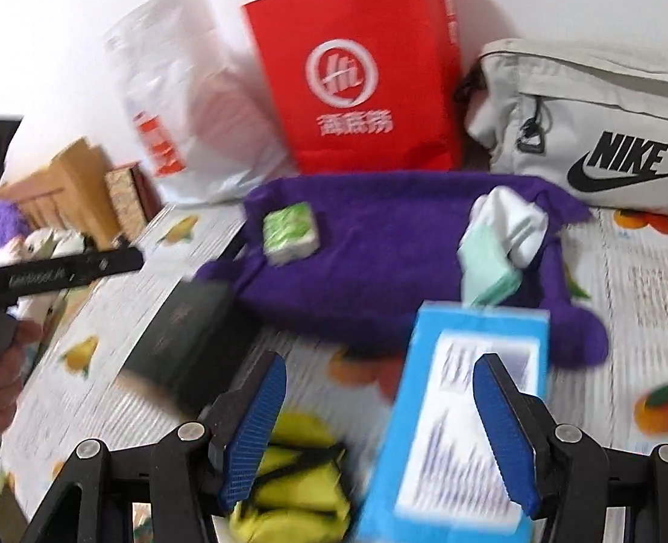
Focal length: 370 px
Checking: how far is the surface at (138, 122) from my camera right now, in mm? Looks like 458 millimeters.
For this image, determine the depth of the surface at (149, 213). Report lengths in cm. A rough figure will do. The camera is 91 centimeters from the surface at (149, 213).
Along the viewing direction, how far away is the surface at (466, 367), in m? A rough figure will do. 0.20 meters, roughly.
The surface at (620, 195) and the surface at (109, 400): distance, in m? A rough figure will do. Close to 0.60 meters.
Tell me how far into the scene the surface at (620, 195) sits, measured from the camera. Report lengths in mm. Looks like 308 millimeters.
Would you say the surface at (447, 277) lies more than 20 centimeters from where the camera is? Yes.
